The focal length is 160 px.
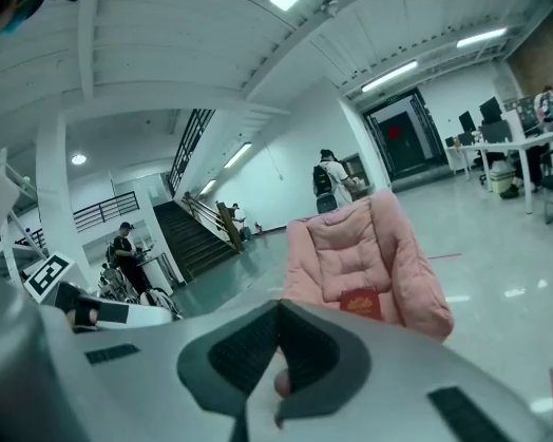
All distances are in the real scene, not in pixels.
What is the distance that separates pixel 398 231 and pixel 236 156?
12.126ft

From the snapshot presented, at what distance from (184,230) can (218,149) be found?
2.271 metres

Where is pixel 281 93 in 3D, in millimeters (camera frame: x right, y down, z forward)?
(70, -2192, 2296)

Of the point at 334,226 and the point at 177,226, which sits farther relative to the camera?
the point at 177,226

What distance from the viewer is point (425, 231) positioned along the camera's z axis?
1743 millimetres

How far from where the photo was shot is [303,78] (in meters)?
2.084

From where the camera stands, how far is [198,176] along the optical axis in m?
4.186

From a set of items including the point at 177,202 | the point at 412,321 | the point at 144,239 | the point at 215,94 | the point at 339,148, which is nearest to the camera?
the point at 412,321

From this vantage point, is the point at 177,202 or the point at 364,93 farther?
the point at 177,202

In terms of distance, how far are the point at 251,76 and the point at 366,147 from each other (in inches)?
90.95

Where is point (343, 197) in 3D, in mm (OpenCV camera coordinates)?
(866, -301, 1948)

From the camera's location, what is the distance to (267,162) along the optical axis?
3.600 meters

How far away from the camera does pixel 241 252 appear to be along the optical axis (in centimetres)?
357.7

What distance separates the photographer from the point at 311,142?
2.782 metres

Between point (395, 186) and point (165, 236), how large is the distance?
5.541 meters

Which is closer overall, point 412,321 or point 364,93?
point 412,321

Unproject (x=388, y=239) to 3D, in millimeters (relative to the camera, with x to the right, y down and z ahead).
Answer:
(495, 85, 611)

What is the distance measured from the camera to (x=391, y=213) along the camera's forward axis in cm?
62.5

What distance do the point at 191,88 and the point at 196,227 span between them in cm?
339.8

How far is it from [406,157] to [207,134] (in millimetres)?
4911

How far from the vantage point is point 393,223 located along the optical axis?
602 millimetres

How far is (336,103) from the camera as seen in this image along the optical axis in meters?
2.260

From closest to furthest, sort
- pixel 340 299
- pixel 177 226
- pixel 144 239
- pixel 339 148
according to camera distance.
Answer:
1. pixel 340 299
2. pixel 339 148
3. pixel 144 239
4. pixel 177 226
